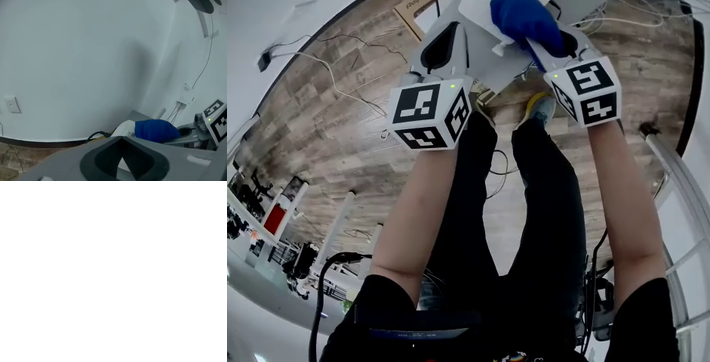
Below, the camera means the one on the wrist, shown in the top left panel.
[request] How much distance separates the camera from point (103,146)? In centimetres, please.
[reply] The camera is separated from point (103,146) by 6.3 centimetres.
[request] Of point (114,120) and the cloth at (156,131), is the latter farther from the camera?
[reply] no
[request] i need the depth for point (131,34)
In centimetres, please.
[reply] The z-distance from the camera to point (131,34) is 30.6 centimetres.
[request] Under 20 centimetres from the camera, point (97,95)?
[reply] no
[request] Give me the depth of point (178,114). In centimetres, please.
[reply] The depth of point (178,114) is 65.1 centimetres.
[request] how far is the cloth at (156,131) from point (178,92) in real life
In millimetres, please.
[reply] The actual distance between point (178,92) and the cloth at (156,131) is close to 635 millimetres.
